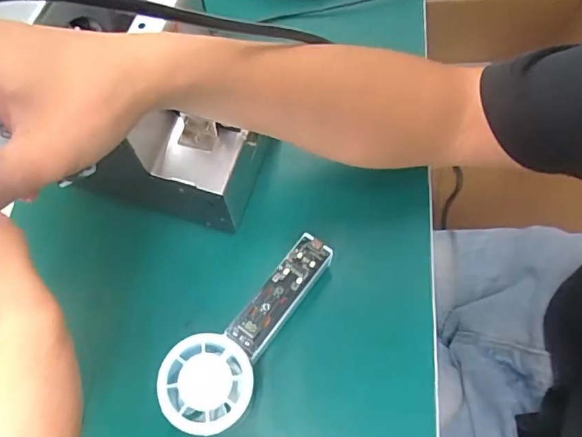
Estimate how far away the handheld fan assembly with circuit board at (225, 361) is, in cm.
33.3
